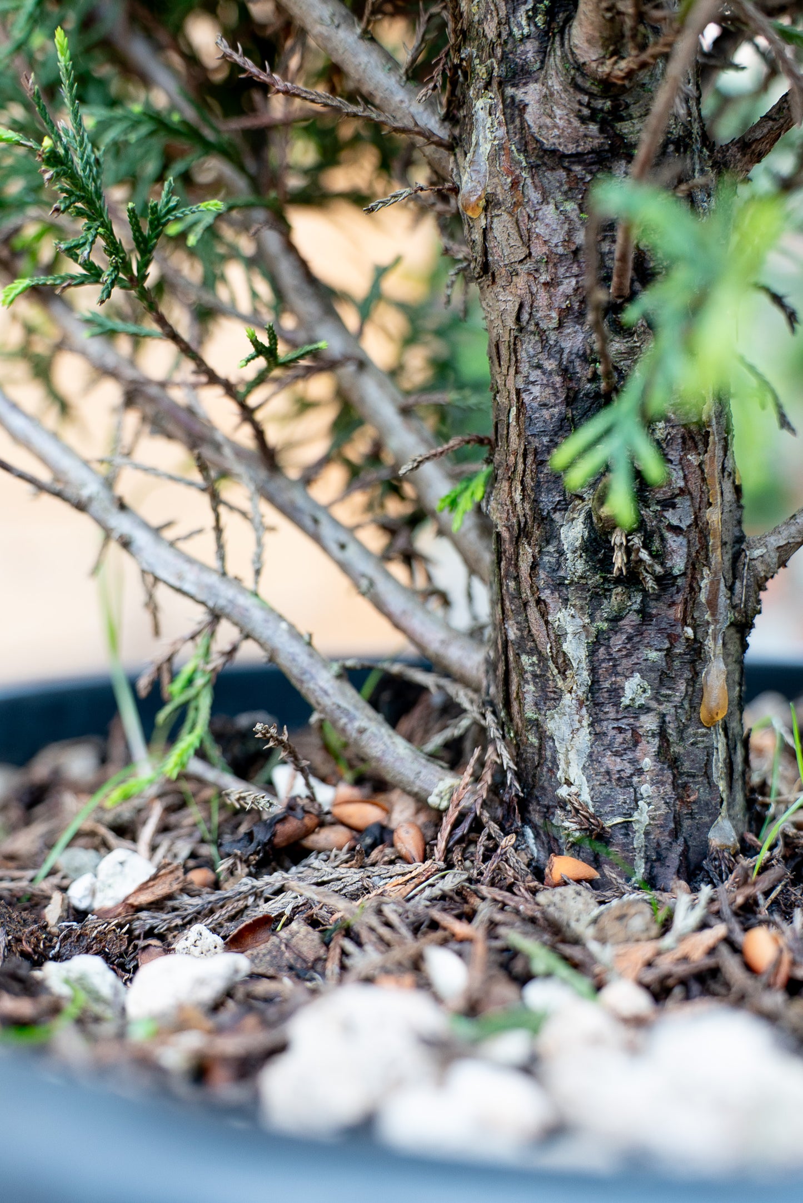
Straight-line distance, the sap drip on bark at pixel <476, 163> to the small white pebble at pixel <349, 1057>: 5.2 inches.
Of the green foliage sprig at pixel <677, 330> and the thin twig at pixel <323, 98>, the camera is farther from the thin twig.
The straight-line distance between the bare branch at pixel <316, 298> and the surface at <332, 812> is 4.5 inches.
